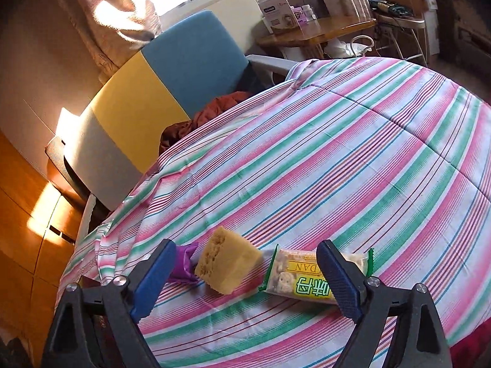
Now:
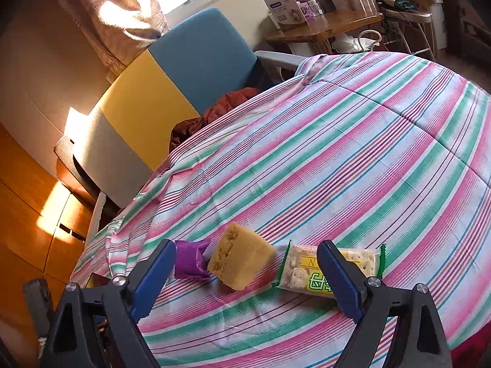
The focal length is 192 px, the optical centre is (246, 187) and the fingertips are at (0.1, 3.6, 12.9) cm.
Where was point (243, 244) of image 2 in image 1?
[230, 248]
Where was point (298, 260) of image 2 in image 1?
[285, 264]
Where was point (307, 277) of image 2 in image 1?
[294, 282]
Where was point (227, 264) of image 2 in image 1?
[214, 268]
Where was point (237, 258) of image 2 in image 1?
[224, 263]
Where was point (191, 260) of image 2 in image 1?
[179, 264]
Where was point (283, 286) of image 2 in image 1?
[270, 290]
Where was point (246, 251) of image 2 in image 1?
[234, 255]
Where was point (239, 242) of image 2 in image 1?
[226, 246]
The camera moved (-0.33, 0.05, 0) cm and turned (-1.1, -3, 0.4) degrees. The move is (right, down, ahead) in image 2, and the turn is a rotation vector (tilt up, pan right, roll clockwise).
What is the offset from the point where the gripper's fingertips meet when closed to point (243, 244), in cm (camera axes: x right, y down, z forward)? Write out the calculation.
Same point in image 1: (230, 248)
Lens distortion: small
Corrected for the turn = (230, 248) rotated by (1.1, 3, -0.4) degrees = (241, 244)
Parallax in x = 241 - 243 = -2 px, too small to triangulate
Depth: about 19.5 cm
Right of the camera: about -0.2 cm
Down from the camera: about 5.9 cm
From the fingertips = (right, down, depth) - fingertips = (-0.2, 5.9, 19.5) - (0.1, 3.6, 12.9) = (-0.3, 2.3, 6.6) cm
Between the fingers? no
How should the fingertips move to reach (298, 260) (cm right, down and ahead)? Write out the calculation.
Same point in image 1: (285, 264)
Lens distortion: small
Corrected for the turn = (285, 264) rotated by (1.1, 3, -0.4) degrees = (296, 260)
Parallax in x = 296 - 298 = -2 px, too small to triangulate
Depth: about 17.0 cm
Right of the camera: about 5.0 cm
Down from the camera: about 7.0 cm
From the fingertips = (right, down, depth) - fingertips = (5.0, 7.0, 17.0) - (0.1, 3.6, 12.9) = (4.9, 3.4, 4.1) cm
Between the fingers? no
